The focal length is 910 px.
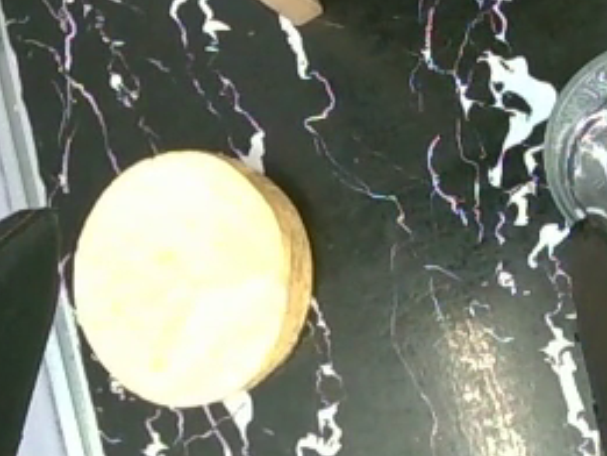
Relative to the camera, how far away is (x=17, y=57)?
46.8 centimetres

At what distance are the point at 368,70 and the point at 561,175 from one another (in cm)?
15.1

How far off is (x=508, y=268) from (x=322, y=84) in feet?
0.39

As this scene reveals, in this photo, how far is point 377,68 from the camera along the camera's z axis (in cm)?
40.8

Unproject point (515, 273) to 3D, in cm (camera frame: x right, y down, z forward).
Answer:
(9.0, 1.9, 39.0)

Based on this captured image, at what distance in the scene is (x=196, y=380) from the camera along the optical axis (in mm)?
391

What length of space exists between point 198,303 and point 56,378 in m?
0.11

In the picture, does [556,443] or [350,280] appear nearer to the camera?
[556,443]

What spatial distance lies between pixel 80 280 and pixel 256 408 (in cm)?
9.8

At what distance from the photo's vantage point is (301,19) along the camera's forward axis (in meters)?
0.41

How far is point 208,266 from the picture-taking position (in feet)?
1.27

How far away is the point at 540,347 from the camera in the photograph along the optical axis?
386mm

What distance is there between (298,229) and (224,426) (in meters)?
0.10

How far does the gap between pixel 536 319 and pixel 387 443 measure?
84 mm

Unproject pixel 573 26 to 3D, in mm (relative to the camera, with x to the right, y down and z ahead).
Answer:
(117, -87, 382)

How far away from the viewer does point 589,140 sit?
27.6 cm

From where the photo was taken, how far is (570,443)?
383 millimetres

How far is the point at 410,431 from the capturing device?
40.3 cm

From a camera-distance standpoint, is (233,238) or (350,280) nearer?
(233,238)

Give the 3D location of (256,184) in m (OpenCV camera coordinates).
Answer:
(-0.020, -0.019, 0.390)
